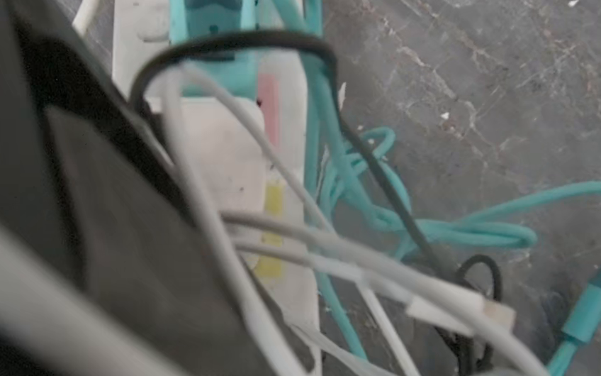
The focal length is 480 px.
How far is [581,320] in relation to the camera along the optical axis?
18.8cm

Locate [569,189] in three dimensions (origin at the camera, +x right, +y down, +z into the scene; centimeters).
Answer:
(11.1, 0.3, 21.9)

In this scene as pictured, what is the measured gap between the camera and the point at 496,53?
24.0cm

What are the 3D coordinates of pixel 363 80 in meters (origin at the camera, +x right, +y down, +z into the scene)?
(0.026, -0.043, 0.231)

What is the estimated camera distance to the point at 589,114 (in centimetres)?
23.2

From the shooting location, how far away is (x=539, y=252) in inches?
8.21

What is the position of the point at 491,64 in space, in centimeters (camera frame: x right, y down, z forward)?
(8.3, -4.9, 23.8)

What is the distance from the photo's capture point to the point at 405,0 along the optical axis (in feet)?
0.811

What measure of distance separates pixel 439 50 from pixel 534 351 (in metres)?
0.129

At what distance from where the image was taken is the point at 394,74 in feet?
0.766

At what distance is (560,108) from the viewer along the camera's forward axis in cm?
23.2

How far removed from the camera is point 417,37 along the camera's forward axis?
241 millimetres

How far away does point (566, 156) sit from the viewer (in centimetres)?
22.4
